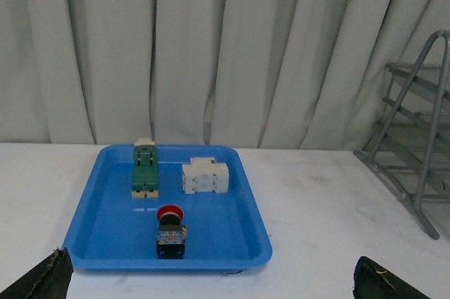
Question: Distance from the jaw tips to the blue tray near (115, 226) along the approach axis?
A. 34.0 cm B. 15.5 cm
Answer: A

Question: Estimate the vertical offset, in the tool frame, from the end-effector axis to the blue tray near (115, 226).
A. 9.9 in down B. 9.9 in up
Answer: A

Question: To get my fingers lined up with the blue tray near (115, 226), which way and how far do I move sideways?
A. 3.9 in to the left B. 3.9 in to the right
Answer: A

